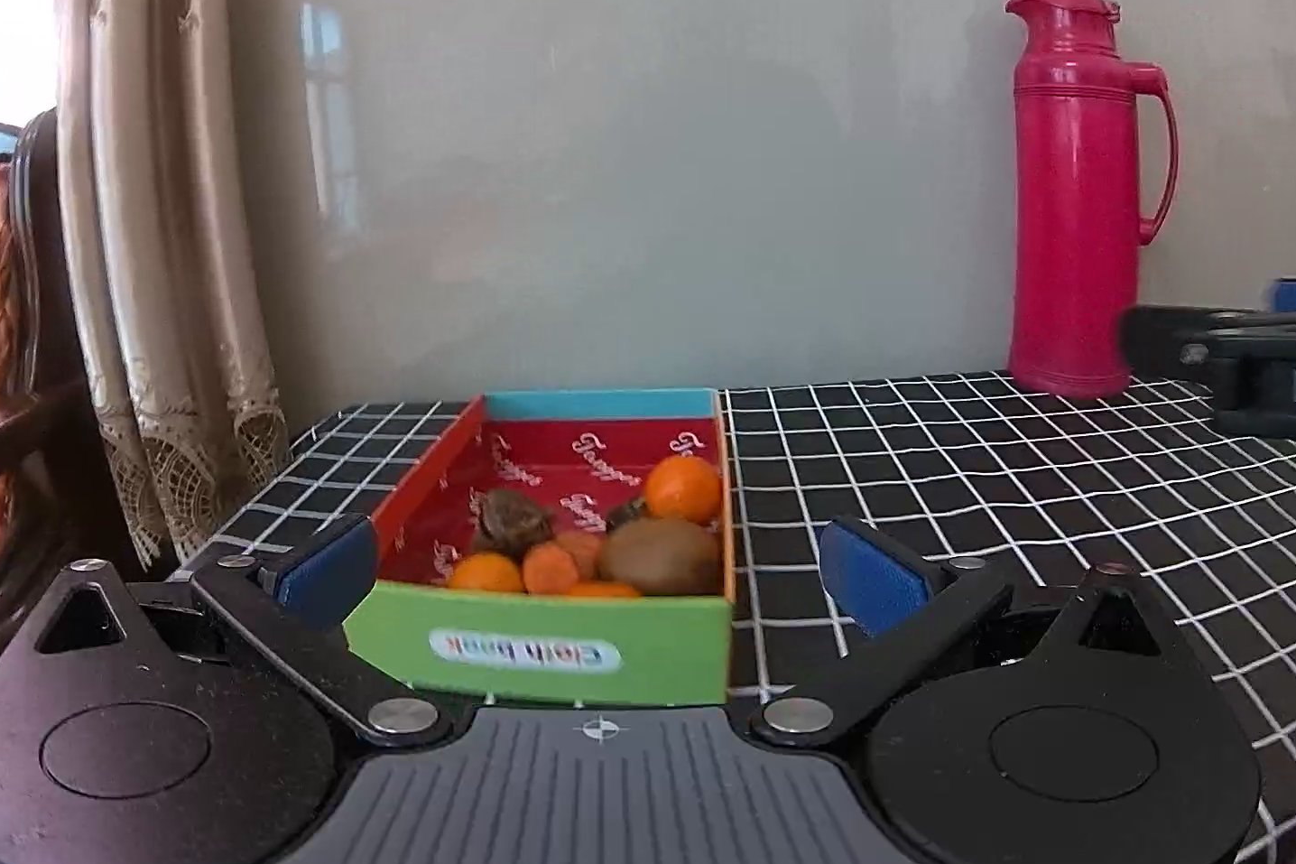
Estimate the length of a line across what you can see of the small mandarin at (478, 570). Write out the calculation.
Real span: about 3.3 cm
Edges: (452, 569), (520, 574)
Span in the image = sqrt((520 - 452)^2 + (574 - 569)^2) = 68 px
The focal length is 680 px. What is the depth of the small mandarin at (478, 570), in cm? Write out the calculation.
Distance = focal length * real span / span in the image = 680 * 3.3 / 68 = 33.0 cm
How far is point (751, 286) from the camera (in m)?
0.649
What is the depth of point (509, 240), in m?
0.663
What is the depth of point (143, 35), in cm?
50.2
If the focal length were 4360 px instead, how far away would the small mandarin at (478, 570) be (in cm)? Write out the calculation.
Distance = focal length * real span / span in the image = 4360 * 3.3 / 68 = 211.6 cm
